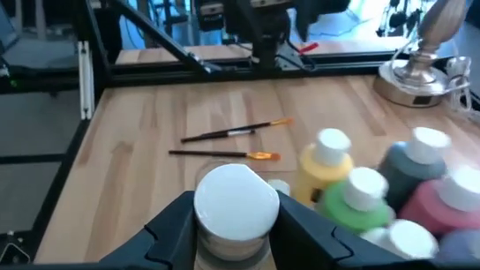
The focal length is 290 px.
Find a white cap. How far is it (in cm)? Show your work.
Pixel: (428, 144)
Edges: (420, 163), (434, 129)
Size in pixels = √((434 - 420)² + (163 - 129)²) = 37 px
True size ≈ 3.2 cm
Distance = focal length · true size / size in pixels = 290 · 3.2 / 37 = 25.1 cm
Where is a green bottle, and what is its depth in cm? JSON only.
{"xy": [354, 206], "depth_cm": 22.0}
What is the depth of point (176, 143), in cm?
49.6
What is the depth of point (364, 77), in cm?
62.6
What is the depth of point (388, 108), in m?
0.544
